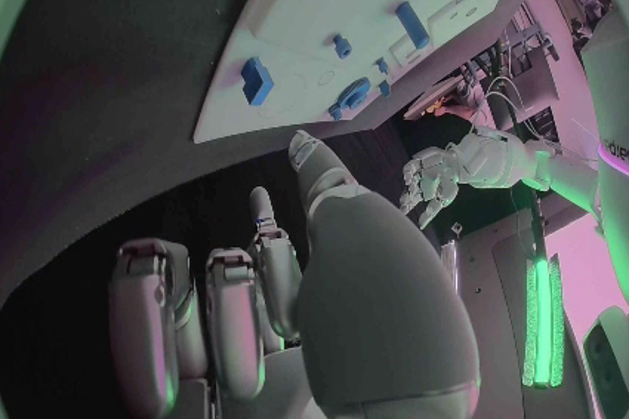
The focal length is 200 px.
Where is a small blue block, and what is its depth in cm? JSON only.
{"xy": [256, 80], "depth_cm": 12.6}
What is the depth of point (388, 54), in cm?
23.8
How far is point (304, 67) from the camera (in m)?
0.176
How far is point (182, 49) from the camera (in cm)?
8.8
